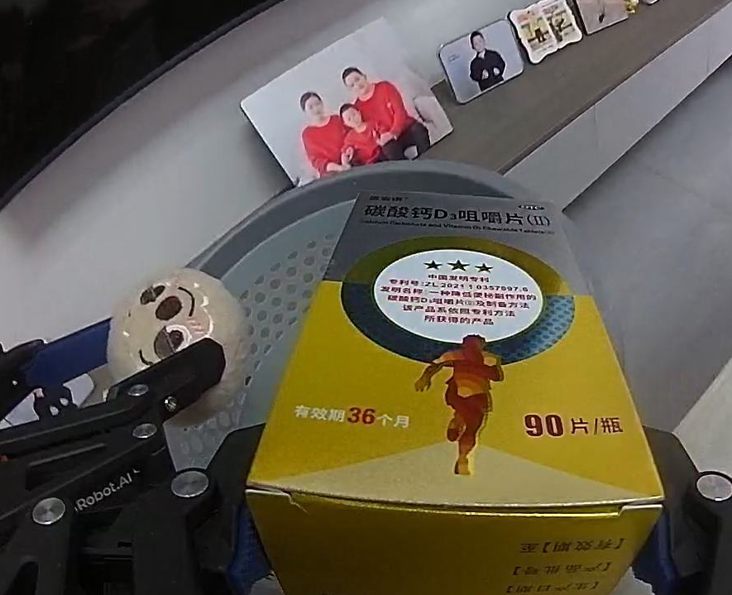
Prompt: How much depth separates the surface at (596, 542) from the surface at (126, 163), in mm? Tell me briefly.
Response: 667 millimeters more distance.

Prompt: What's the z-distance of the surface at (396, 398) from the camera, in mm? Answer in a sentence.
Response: The camera is 91 millimeters from the surface at (396, 398).

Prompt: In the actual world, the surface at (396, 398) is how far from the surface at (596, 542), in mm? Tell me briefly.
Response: approx 44 millimeters

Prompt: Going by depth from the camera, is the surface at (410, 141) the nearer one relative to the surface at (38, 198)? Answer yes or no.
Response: no

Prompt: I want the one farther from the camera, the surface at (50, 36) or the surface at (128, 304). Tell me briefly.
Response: Farther: the surface at (50, 36)

